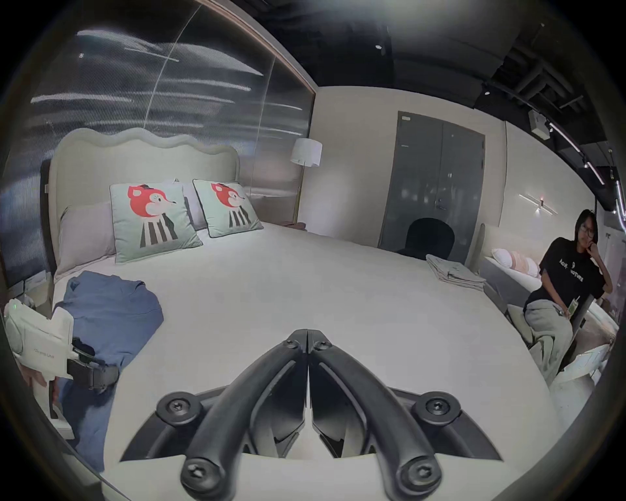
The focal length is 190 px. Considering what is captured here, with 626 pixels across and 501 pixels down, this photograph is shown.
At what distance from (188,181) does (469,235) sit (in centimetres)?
344.0

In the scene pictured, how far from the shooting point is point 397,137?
223.5 cm

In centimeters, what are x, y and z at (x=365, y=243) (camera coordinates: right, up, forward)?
(82.1, 13.1, 279.1)

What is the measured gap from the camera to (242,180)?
67.35 inches

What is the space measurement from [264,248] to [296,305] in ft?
1.58

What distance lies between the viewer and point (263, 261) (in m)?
0.73

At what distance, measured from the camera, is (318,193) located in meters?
2.89

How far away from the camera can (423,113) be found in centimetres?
196.0

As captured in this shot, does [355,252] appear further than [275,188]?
No

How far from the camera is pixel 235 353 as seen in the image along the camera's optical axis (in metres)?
0.29

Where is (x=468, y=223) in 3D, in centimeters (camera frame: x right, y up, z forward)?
(232.7, 41.9, 210.9)

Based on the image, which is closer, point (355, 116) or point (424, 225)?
point (424, 225)

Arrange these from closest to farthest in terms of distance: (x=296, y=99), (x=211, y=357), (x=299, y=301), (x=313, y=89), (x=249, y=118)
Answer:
(x=211, y=357)
(x=299, y=301)
(x=249, y=118)
(x=296, y=99)
(x=313, y=89)

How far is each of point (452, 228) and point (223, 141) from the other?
3.07m

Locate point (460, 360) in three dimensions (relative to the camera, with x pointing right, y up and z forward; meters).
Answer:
(0.350, -0.260, 0.296)

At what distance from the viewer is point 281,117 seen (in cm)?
197.8

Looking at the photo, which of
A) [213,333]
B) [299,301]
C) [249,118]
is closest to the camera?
[213,333]

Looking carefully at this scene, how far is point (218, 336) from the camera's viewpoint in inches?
12.66

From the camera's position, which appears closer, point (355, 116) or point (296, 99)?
point (296, 99)

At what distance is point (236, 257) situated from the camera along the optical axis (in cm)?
72.1

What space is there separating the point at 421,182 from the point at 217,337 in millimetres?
2892

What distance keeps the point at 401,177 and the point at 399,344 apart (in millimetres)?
2626

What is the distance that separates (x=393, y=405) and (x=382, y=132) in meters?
3.08
